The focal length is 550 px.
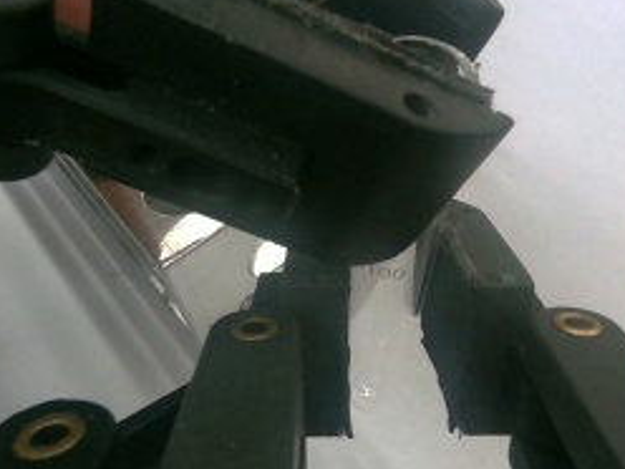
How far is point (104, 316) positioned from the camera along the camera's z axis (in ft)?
0.637

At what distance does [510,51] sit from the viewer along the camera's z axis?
0.262m

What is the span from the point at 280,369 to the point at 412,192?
2.9cm

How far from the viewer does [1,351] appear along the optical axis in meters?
0.189

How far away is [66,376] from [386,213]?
0.148m

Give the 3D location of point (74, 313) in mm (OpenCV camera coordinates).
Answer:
(-83, 28, 195)

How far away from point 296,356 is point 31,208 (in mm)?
191

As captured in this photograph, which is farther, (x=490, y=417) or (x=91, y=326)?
(x=91, y=326)

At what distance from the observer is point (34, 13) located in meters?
0.067

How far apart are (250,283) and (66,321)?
9.6cm

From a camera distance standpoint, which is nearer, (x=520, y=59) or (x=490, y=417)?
(x=490, y=417)

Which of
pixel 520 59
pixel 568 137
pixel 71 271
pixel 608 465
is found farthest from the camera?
pixel 520 59

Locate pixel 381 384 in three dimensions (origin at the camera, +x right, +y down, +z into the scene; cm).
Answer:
(2.2, 4.8, 17.2)

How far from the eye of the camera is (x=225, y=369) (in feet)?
0.220

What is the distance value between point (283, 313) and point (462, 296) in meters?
0.027

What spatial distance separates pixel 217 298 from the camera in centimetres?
12.4

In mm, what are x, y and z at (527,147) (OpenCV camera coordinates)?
(91, -36, 226)

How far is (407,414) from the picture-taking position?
165 millimetres

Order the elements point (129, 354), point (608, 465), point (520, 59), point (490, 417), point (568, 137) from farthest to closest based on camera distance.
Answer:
1. point (520, 59)
2. point (568, 137)
3. point (129, 354)
4. point (490, 417)
5. point (608, 465)

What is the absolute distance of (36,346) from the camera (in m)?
0.189

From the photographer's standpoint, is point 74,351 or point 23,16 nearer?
point 23,16

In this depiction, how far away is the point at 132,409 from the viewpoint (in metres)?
0.174

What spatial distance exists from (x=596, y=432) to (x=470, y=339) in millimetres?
26
